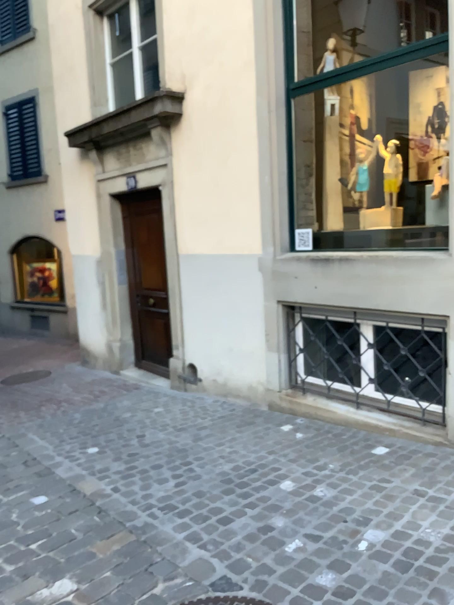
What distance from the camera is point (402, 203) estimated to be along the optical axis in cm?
394

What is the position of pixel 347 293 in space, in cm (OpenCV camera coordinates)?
(92, -2, 385)

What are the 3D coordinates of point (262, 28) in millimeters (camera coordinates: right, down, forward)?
(302, -2218, 4219)

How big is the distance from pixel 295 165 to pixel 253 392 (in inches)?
85.7

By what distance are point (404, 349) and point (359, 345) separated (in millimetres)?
380

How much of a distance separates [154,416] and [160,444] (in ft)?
2.58

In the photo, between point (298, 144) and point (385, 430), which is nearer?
point (385, 430)

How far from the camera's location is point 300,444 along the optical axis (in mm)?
3664

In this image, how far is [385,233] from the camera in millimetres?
3941

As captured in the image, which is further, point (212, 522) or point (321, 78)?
point (321, 78)

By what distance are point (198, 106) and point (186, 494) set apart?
11.8 feet

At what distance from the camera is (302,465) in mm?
3293

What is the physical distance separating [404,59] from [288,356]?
2.50 meters

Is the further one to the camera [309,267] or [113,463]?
[309,267]

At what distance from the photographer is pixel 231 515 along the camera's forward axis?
2.77 meters

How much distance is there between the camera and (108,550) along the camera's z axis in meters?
2.55

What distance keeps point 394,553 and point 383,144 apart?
306cm

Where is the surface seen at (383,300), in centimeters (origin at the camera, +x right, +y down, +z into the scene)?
(112, 3, 362)

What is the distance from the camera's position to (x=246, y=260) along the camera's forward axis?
15.4 feet

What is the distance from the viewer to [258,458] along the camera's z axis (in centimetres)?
349

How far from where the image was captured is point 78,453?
3.89 metres

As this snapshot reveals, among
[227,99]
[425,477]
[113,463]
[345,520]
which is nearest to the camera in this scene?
[345,520]

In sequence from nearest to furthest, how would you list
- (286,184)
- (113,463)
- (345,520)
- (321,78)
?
(345,520)
(113,463)
(321,78)
(286,184)
